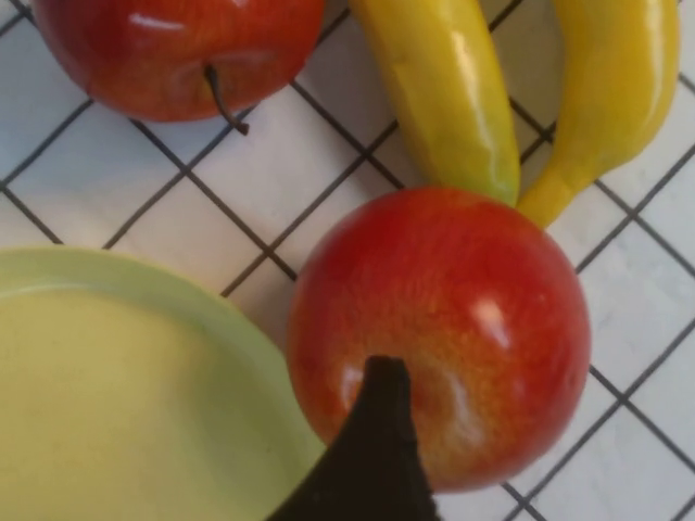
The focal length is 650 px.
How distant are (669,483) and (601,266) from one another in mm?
74

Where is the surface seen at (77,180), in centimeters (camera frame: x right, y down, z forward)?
(-9.1, -3.0, 22.6)

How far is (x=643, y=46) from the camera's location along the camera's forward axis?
0.630 ft

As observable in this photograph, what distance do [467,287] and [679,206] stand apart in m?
0.108

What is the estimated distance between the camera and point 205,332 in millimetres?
219

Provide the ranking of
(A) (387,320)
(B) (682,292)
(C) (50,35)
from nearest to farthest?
1. (A) (387,320)
2. (C) (50,35)
3. (B) (682,292)

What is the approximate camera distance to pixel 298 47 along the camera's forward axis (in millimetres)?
188

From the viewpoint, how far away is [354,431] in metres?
0.087

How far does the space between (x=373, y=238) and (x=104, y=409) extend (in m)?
0.118

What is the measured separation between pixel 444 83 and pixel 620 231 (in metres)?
0.079

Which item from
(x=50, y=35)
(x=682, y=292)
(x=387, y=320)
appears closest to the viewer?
(x=387, y=320)

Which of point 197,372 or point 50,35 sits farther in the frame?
point 197,372

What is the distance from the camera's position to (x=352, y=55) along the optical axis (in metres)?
0.225

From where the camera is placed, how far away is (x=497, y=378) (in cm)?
15.0

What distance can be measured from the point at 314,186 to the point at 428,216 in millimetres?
71

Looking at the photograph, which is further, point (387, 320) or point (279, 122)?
point (279, 122)

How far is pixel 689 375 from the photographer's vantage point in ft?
0.709

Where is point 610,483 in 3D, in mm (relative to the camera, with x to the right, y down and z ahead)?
(88, 70, 217)

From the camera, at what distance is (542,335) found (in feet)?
0.505

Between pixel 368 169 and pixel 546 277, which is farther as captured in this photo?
pixel 368 169

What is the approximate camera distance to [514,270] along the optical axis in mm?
155

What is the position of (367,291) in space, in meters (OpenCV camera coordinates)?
(0.006, 0.005, 0.156)

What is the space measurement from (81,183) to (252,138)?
0.060 meters
